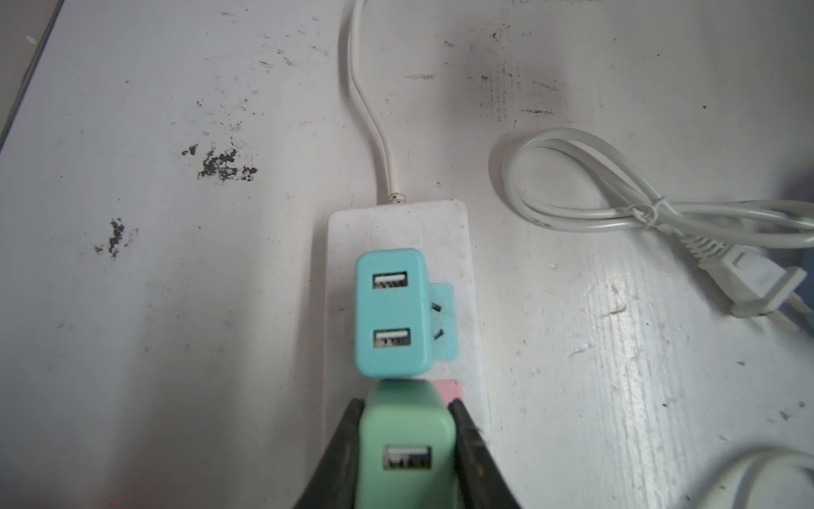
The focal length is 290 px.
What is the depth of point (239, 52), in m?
0.242
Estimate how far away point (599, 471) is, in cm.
14.0
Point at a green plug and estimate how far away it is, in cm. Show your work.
Position in the image: (408, 478)
Opposite edges: (360, 444), (455, 444)
Size in the image = 455 − 360 = 95 px
Actual size ≈ 2.4 cm
Depth = focal length × actual size ÷ size in the image = 290 × 2.4 ÷ 95 = 7.3 cm
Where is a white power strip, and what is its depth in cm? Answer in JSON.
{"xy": [427, 227], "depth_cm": 15.2}
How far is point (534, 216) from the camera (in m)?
0.171
